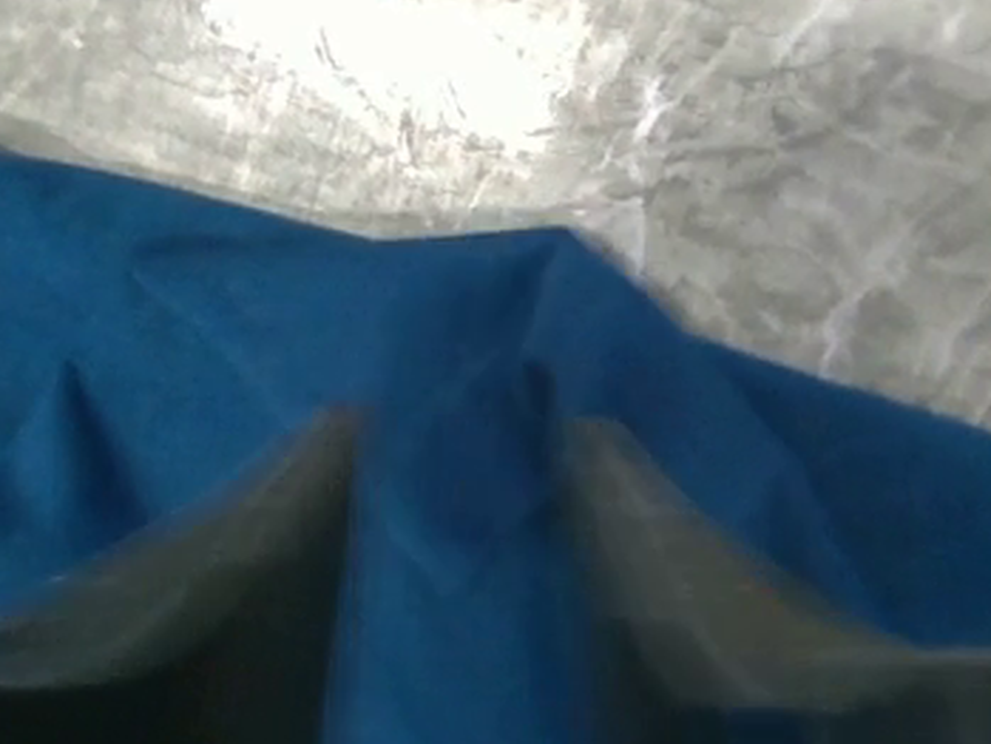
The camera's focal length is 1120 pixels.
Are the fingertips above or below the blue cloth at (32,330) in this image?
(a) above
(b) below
(b)
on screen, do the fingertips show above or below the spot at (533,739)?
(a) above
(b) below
(a)
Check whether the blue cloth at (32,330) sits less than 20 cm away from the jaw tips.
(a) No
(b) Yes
(b)
